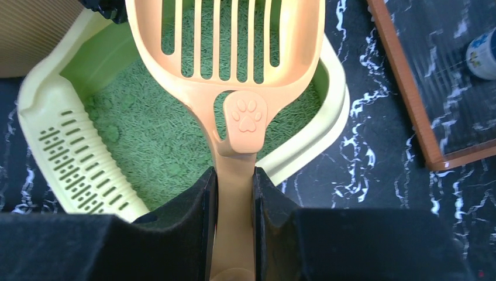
**Question:** Left or right of the gripper: the litter box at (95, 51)?
Options: right | left
**Answer:** left

**Question:** what's the forward distance to the litter box from the fingertips along the approach axis
Options: 21 inches | 13 inches | 8 inches
**Answer:** 8 inches

**Question:** Left of the end effector or right of it, where's the orange slotted scoop?
Options: left | right
**Answer:** right

